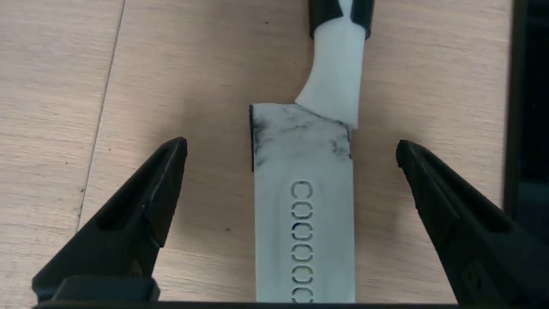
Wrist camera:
I'd like the distance from the camera to point column 449, row 26. Answer: 15.0 cm.
Please report the distance between the lens and point column 456, row 274. Answer: 8.7 cm.
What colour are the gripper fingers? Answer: Black
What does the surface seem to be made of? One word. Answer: Wood
Using depth, how far is the spot at column 302, row 206 from point column 449, row 193? Answer: 5.6 cm.
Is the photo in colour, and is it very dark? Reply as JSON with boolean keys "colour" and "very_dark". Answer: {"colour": true, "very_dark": false}
